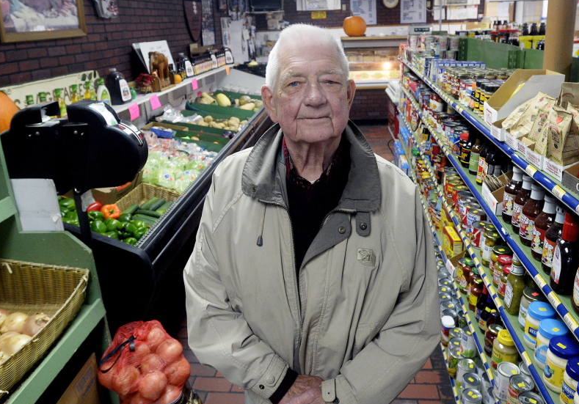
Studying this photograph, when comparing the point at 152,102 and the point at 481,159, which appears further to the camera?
the point at 152,102

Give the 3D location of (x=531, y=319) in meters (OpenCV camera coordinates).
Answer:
(1.05, 0.51, 2.12)

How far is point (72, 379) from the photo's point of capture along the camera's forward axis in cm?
246

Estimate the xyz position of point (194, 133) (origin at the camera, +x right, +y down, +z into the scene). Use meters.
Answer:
(-1.07, -0.77, 5.53)

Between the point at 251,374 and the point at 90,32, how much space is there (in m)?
4.29

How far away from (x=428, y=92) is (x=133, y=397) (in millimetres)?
4328

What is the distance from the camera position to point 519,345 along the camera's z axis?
2.23 meters

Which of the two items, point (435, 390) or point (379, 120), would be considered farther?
point (379, 120)

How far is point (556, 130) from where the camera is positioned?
6.07 feet

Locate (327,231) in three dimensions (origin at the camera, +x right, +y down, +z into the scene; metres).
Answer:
(0.12, 0.10, 1.60)

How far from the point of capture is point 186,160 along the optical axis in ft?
15.6

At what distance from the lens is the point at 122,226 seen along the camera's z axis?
10.9ft

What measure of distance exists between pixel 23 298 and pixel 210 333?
1.28 metres

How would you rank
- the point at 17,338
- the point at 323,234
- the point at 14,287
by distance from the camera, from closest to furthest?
the point at 323,234 < the point at 17,338 < the point at 14,287

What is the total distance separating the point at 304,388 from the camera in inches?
66.2

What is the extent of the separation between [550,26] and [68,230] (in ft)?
9.46

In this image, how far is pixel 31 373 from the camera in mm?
1988

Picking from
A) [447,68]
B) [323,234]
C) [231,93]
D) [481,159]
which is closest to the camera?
[323,234]

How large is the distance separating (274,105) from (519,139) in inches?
48.9

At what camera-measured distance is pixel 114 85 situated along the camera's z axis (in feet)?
14.8

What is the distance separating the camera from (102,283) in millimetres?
2478

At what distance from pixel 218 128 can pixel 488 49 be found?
2976 mm
